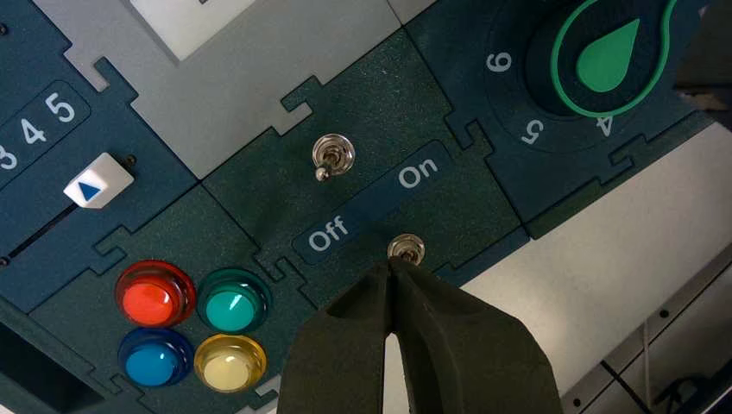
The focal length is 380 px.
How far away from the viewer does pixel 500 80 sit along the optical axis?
15.0cm

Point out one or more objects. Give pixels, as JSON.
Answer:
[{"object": "bottom switch", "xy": [407, 250]}]

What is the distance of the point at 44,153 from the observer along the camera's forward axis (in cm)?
14.2

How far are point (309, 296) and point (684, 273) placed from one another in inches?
12.19

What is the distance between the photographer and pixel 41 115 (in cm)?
13.7

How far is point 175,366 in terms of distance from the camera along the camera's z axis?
0.561 feet

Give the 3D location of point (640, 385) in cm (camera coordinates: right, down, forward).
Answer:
(31.6, 20.4, 42.5)

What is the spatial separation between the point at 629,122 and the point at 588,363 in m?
0.244

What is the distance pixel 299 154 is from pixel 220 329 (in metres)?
0.084

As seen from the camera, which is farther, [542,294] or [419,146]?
[542,294]

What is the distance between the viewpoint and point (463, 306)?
0.303 feet

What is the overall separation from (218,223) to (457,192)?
103 millimetres

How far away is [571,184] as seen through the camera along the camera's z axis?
166 millimetres

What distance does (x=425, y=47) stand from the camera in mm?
143

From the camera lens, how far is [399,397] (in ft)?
0.992

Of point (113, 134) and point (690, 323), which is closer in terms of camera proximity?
point (113, 134)

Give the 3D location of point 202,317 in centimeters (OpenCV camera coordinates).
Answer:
(-7.2, 4.9, 16.6)
